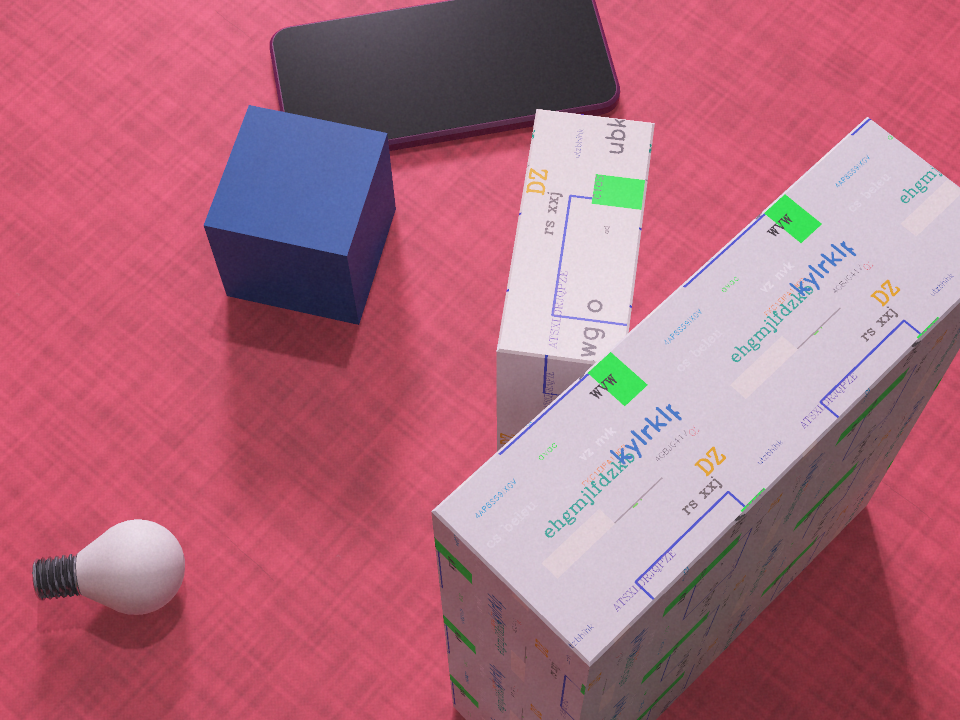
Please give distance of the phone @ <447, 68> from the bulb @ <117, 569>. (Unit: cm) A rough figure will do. 28
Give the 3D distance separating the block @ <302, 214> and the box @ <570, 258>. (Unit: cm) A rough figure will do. 17
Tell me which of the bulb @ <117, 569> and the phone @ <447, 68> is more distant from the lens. phone
